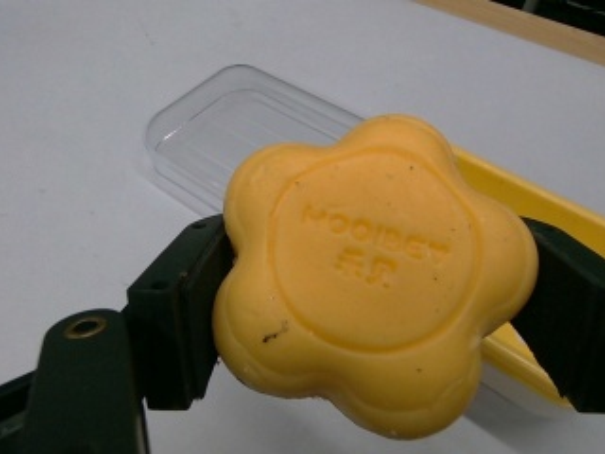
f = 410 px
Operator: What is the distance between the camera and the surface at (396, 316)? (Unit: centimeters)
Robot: 6.1
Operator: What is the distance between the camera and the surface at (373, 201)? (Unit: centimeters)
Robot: 6.5
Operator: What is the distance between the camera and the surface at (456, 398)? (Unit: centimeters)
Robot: 5.9
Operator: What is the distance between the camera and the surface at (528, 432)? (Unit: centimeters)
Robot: 16.5
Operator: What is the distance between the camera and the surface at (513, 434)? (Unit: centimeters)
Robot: 16.4
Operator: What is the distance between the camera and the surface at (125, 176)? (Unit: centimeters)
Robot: 25.1
